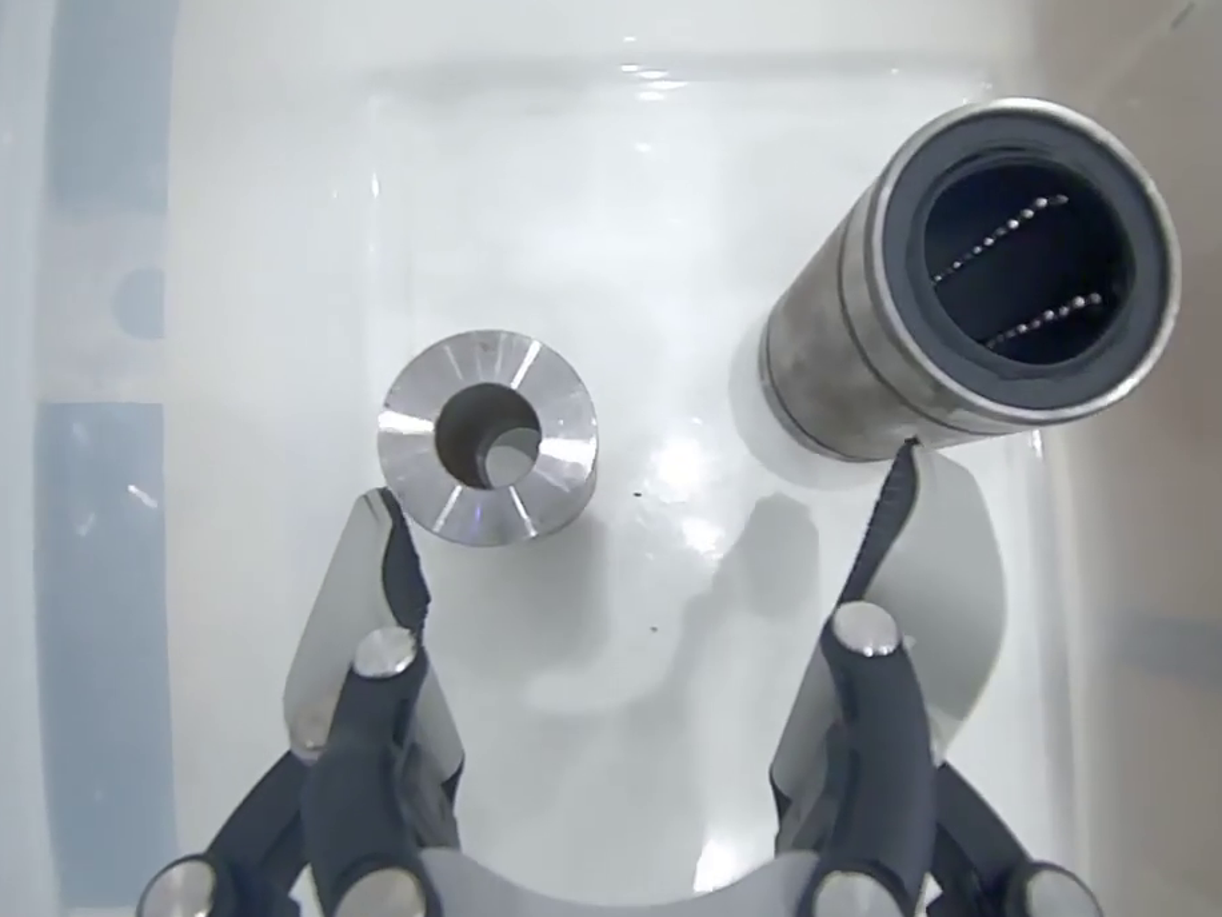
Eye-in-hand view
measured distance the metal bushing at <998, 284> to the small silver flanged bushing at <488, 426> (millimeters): 96
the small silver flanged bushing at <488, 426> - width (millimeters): 37
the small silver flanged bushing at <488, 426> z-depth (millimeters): 119
